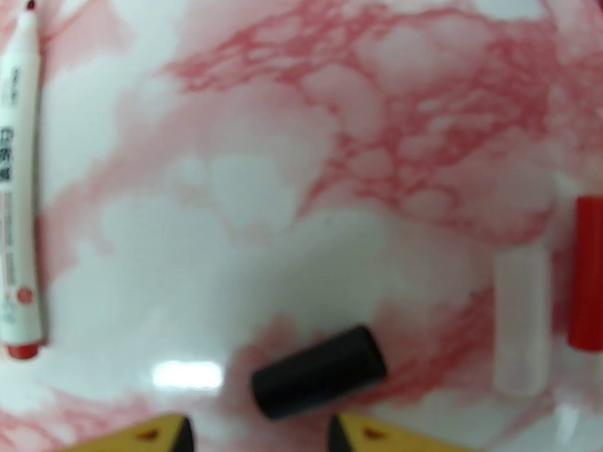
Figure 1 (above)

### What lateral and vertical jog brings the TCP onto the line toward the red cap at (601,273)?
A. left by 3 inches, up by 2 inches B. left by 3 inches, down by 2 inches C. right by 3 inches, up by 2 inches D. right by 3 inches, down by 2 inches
C

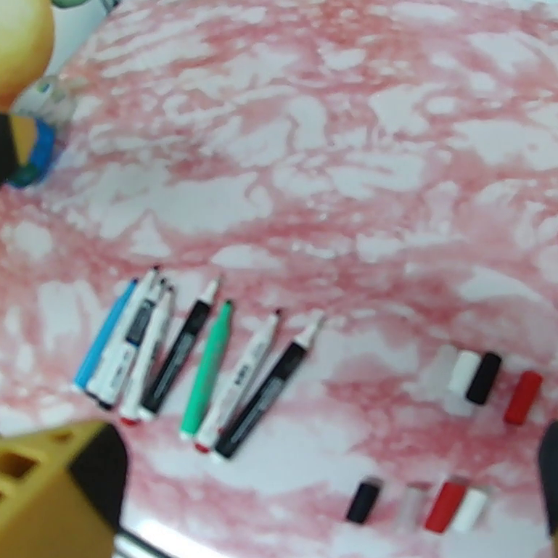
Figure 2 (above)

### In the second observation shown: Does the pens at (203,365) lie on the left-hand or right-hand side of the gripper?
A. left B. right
A

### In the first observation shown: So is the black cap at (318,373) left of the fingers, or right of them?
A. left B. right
B

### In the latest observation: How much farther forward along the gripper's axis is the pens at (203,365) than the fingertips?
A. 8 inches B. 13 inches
A

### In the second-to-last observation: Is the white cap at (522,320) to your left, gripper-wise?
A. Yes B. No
B

